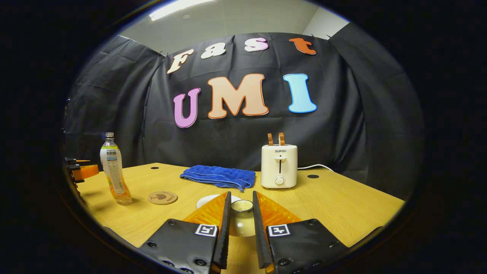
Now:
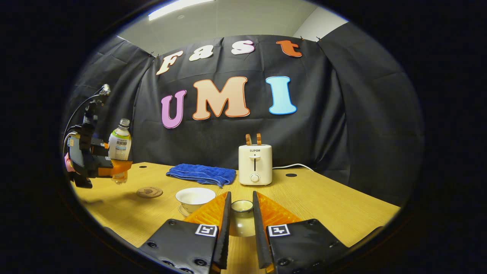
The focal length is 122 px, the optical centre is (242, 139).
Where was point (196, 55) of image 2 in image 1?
[208, 53]
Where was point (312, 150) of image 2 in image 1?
[333, 150]
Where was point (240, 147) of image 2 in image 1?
[263, 148]
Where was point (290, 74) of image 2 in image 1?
[307, 71]
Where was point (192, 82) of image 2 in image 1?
[206, 80]
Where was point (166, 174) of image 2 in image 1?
[180, 176]
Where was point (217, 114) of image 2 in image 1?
[234, 112]
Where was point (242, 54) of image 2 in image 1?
[257, 52]
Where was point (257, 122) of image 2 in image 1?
[277, 121]
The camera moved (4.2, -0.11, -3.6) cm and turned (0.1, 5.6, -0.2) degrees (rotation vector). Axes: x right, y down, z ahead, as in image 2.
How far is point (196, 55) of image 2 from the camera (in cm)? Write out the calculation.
In image 1: (208, 53)
Lens distortion: too large to triangulate
Depth by eye ~ 80.2 cm
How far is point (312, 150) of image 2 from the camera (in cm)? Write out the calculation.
In image 1: (333, 150)
Lens distortion: too large to triangulate
Depth by eye ~ 66.0 cm
